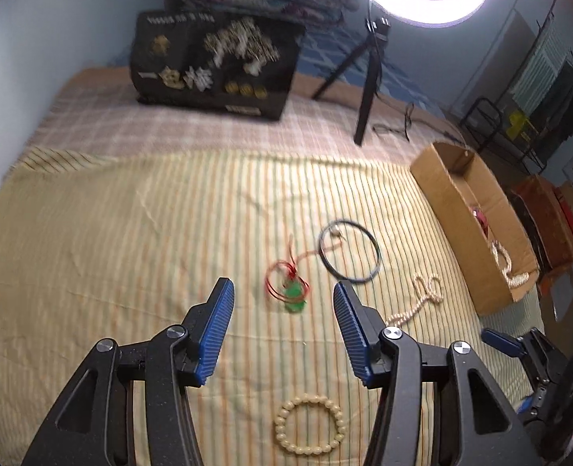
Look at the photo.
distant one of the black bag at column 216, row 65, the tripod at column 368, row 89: the tripod
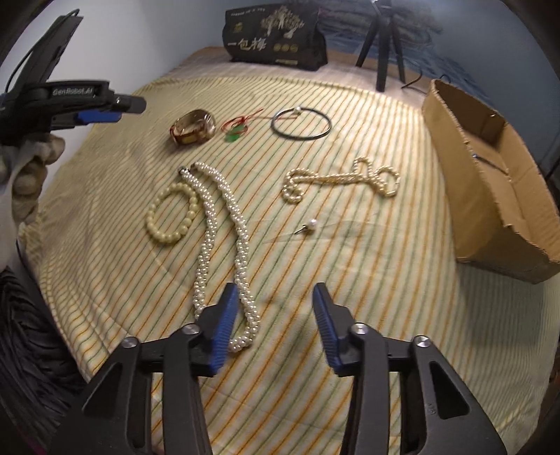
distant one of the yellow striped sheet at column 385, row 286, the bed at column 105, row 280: the bed
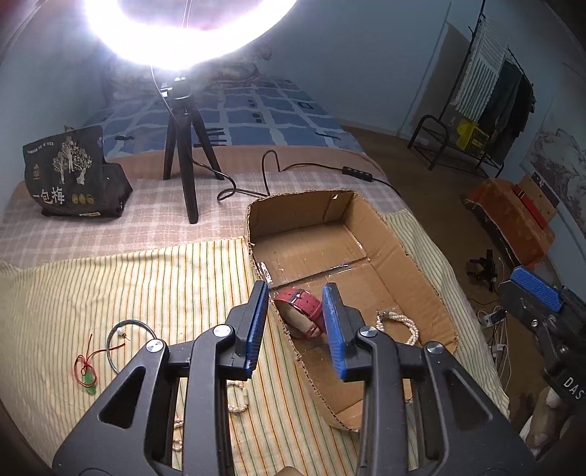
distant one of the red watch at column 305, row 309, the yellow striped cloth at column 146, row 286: the yellow striped cloth
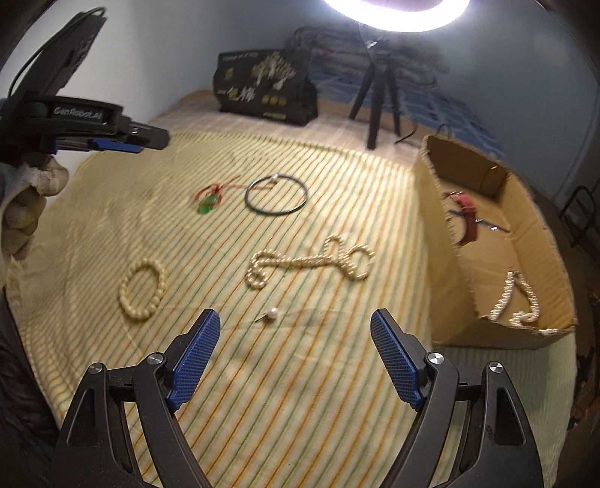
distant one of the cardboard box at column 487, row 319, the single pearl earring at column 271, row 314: the single pearl earring
